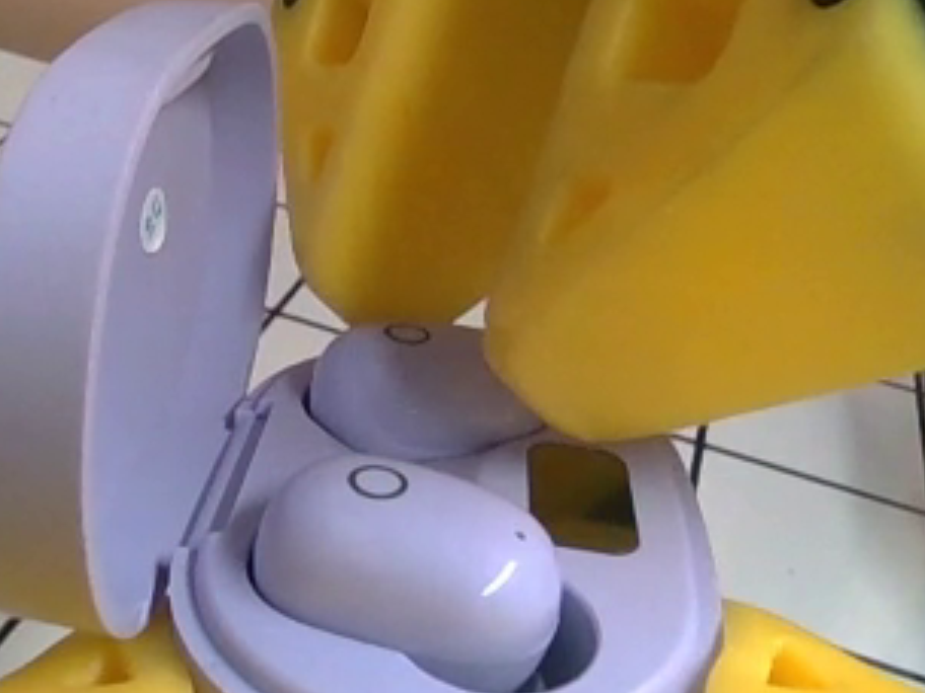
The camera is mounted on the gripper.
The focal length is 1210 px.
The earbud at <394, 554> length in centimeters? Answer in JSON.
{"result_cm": 2.1}

